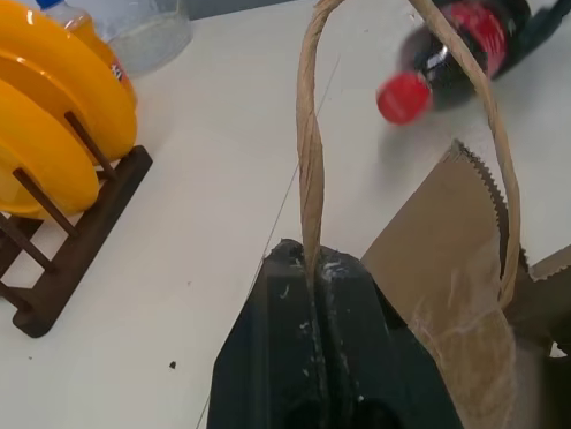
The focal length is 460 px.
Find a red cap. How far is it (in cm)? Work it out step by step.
Location: (403, 96)
Edge pixels: (381, 112), (425, 83)
Size in the image = sqrt((425 - 381)^2 + (112 - 83)^2) = 53 px
True size ≈ 3.4 cm
Distance = focal length * true size / size in the image = 460 * 3.4 / 53 = 29.5 cm
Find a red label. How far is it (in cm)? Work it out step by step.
Location: (470, 15)
Edge pixels: (459, 1), (502, 61)
Size in the image = sqrt((502 - 459)^2 + (61 - 1)^2) = 74 px
True size ≈ 4.8 cm
Distance = focal length * true size / size in the image = 460 * 4.8 / 74 = 29.8 cm
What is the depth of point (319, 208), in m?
0.088
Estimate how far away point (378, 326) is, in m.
0.066
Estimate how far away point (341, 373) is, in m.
0.061
